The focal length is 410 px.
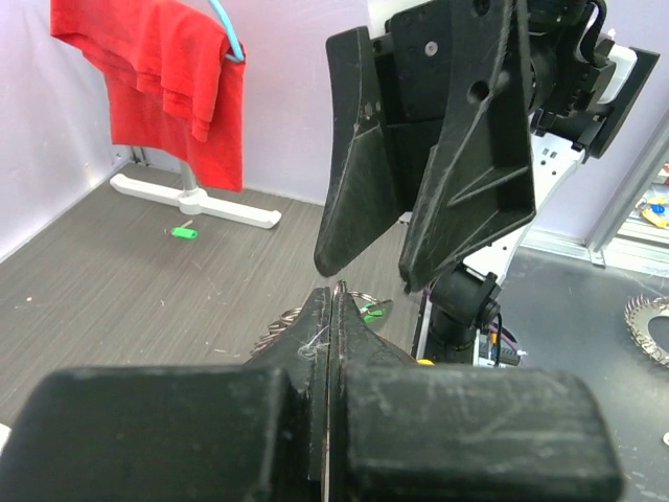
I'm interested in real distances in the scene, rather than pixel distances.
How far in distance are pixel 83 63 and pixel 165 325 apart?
0.550m

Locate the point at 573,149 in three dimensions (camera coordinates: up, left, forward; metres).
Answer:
(0.116, -0.267, 0.454)

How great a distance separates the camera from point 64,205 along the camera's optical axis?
80.2 cm

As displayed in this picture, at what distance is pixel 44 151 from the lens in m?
0.747

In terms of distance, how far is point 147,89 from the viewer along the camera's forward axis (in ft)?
1.866

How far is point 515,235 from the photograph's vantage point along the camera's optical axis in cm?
50.7

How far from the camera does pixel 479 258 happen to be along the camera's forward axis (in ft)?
1.713

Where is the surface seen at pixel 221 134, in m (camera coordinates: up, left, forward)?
(0.175, 0.168, 0.603)

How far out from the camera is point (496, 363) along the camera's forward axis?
1.939 ft

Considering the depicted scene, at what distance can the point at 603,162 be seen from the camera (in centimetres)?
68.6

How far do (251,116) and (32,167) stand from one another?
1.331ft

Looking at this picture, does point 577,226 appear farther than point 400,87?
Yes

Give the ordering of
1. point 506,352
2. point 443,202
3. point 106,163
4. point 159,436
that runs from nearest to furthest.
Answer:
point 159,436, point 443,202, point 506,352, point 106,163

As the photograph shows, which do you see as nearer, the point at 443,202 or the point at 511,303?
the point at 443,202

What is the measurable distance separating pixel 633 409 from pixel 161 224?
818 millimetres

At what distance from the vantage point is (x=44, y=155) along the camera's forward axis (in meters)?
0.748

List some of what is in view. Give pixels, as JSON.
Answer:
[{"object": "ring", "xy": [363, 303]}]

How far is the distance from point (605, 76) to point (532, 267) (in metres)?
0.521
